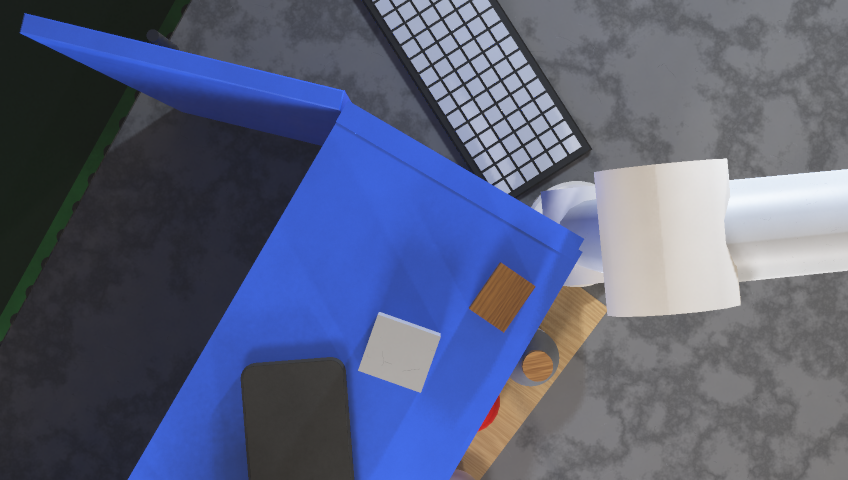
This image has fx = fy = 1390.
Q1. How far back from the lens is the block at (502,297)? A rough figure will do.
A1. About 3 feet

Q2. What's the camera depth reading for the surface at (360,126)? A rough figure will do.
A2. About 3 feet

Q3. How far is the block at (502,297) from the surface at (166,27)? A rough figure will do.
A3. About 5 feet

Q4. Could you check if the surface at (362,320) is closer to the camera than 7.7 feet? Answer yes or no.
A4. Yes

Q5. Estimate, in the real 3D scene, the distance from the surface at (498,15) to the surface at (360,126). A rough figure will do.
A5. About 2 feet

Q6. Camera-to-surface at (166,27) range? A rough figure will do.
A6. About 7 feet

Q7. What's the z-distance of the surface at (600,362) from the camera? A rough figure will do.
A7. About 5 feet

